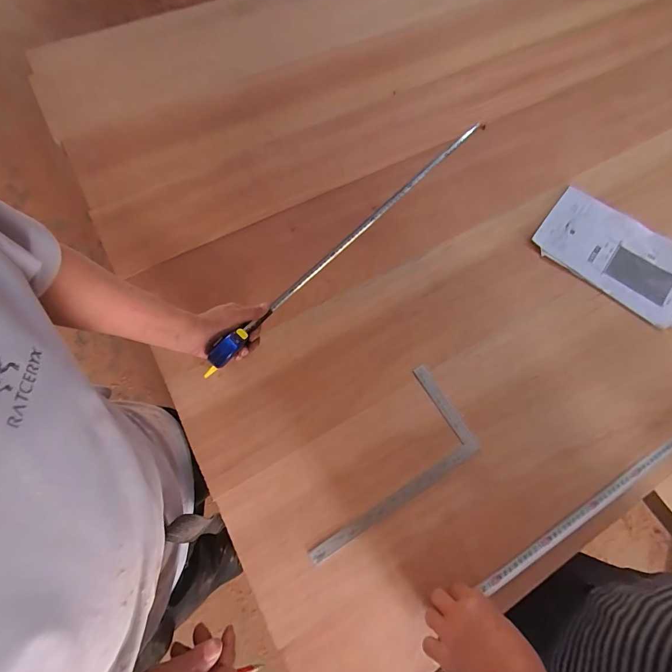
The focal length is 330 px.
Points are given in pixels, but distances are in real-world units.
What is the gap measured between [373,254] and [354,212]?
0.12m

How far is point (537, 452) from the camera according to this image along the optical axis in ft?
1.82

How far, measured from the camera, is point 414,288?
639mm

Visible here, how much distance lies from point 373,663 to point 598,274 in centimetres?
77.1

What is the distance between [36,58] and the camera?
0.69 metres

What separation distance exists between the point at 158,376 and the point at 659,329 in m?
1.51

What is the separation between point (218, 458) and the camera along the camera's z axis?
1.689ft

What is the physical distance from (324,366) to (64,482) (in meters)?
0.40

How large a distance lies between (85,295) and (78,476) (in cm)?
24.2

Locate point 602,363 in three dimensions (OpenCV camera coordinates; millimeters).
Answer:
(477, 49, 620)

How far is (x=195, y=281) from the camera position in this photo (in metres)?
0.63

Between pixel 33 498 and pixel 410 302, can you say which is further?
pixel 410 302

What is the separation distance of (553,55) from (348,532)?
1.27 meters

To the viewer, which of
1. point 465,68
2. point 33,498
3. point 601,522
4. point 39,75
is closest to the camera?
point 33,498

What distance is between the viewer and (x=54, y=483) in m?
0.21

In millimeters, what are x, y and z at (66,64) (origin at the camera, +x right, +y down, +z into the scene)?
(-593, -595, 695)

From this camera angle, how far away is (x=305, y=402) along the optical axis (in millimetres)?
552

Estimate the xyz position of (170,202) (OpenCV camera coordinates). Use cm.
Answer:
(-34.1, -27.4, 66.0)

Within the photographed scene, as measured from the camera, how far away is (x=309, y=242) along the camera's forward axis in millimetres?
659

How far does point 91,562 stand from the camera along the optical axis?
23.1 centimetres

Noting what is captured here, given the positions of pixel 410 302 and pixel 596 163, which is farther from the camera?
pixel 596 163

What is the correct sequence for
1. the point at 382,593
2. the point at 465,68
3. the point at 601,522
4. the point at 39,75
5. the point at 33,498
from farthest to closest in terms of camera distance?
the point at 465,68 > the point at 39,75 > the point at 601,522 > the point at 382,593 > the point at 33,498
